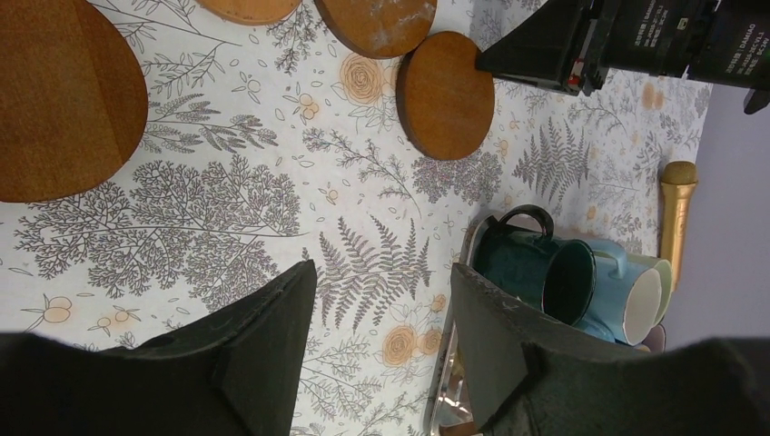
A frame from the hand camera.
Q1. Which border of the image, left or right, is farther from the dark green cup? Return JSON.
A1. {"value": "left"}

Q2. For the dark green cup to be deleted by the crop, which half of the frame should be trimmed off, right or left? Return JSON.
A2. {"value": "right"}

